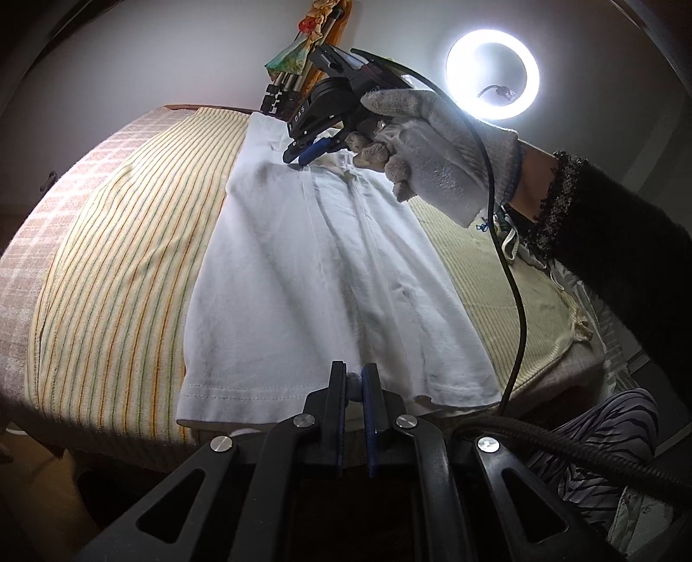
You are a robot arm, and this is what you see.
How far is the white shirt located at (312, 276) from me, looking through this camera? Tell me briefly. Approximately 19.8 cm.
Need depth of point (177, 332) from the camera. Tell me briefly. Close to 14.0 cm.
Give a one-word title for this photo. Laundry
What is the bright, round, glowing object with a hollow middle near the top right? A ring light
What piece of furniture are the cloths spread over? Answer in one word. Table
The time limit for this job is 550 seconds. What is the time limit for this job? The time limit is 550 seconds.
